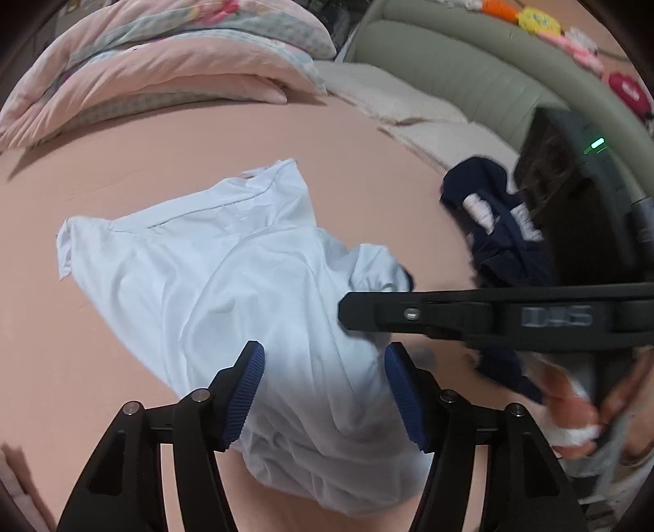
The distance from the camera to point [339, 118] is 0.503 m.
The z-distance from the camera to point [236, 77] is 0.401 m.
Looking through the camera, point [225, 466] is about 0.127 m away.
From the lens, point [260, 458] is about 0.127 m away.
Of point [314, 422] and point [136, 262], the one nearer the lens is point [314, 422].
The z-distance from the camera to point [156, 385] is 0.146 m.
